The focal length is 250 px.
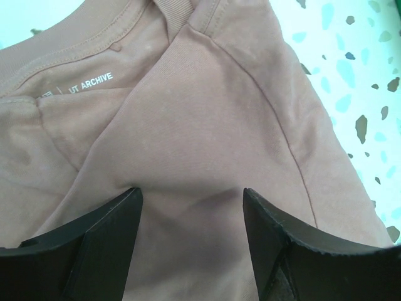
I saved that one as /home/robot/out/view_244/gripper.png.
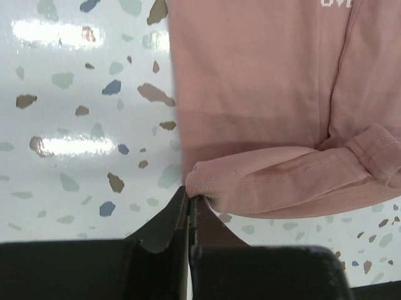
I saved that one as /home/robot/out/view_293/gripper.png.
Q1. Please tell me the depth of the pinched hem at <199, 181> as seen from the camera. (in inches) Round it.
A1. Depth: 5 in.

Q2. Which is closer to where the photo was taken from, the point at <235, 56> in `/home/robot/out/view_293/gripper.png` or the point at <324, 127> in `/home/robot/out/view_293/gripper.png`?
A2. Pretty sure it's the point at <235, 56> in `/home/robot/out/view_293/gripper.png`.

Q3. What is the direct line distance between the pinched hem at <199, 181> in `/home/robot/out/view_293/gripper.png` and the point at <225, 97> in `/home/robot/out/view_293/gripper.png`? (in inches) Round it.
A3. My estimate is 4 in.

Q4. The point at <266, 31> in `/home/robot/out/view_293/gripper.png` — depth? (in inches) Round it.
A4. Approximately 8 in.

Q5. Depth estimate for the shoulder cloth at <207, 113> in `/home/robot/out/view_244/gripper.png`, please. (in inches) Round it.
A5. 6 in from the camera.

